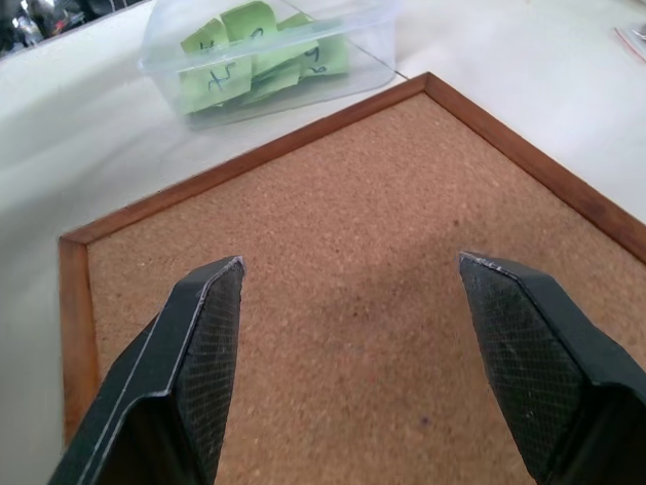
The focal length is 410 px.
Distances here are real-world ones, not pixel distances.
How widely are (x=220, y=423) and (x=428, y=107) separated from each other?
0.272 meters

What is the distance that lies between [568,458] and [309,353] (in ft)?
0.462

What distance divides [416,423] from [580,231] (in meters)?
0.132

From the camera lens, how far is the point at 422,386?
0.177m

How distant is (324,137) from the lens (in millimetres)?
295

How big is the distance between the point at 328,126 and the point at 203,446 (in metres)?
0.253

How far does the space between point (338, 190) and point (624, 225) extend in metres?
0.156

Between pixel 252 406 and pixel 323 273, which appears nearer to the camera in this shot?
pixel 252 406

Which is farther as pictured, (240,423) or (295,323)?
(295,323)

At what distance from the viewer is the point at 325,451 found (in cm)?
16.8

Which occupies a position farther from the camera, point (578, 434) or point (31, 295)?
point (31, 295)

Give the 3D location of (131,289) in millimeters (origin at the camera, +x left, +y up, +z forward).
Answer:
(112, -27, 236)

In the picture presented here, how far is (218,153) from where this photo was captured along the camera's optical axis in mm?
304

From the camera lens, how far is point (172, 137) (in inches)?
13.00

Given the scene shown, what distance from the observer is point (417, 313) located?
0.198m

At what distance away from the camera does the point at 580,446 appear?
6.2cm

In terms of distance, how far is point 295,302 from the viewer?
0.703ft

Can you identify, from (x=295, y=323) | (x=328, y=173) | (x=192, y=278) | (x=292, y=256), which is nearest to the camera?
(x=192, y=278)

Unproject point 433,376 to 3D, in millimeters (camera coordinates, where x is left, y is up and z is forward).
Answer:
(-49, -59, 179)

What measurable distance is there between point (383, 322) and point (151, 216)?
0.564 ft

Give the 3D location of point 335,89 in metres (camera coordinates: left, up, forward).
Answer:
(-0.010, 0.121, 0.320)

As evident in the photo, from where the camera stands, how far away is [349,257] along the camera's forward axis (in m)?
0.226

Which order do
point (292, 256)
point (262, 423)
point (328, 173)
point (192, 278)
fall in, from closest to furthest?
point (192, 278), point (262, 423), point (292, 256), point (328, 173)
